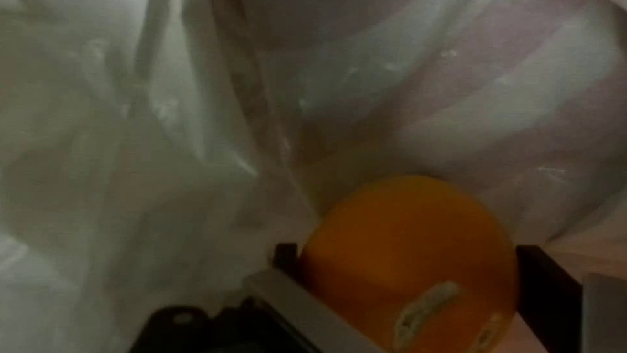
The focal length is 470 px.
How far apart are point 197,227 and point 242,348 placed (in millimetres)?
100

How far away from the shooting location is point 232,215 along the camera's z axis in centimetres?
20.0

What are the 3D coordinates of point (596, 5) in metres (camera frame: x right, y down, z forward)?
(0.085, -0.051, 0.145)

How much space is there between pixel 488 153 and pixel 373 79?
0.055m

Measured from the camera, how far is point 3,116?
0.593ft

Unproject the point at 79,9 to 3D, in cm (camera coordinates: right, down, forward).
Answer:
(-7.8, -5.5, 16.2)

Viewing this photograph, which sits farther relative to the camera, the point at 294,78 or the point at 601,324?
the point at 294,78

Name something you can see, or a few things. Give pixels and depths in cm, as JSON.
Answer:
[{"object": "round orange fruit", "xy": [411, 262], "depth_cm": 12.6}]

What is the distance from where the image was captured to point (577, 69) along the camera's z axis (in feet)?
0.514

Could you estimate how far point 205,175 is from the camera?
19.0 cm

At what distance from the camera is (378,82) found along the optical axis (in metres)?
0.165

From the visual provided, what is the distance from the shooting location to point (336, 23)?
154 millimetres

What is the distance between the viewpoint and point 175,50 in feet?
0.537

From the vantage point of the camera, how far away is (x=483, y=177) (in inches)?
7.33

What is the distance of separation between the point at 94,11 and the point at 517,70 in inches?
5.58

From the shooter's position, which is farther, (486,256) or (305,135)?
(305,135)

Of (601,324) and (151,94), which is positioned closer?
(601,324)

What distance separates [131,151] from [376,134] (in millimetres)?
94
